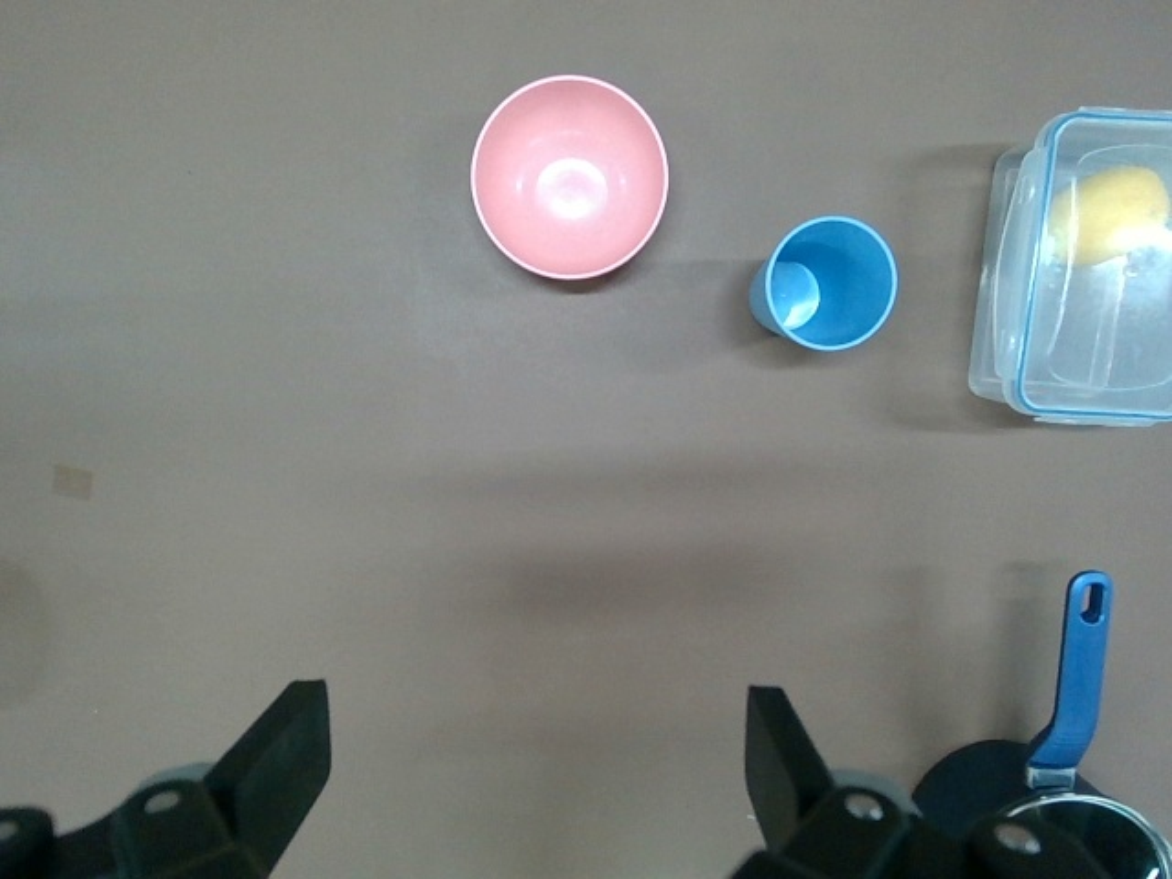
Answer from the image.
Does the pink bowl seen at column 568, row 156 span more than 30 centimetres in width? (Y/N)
N

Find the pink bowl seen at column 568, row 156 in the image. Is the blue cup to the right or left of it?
Right

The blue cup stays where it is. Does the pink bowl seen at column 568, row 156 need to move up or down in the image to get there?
Down

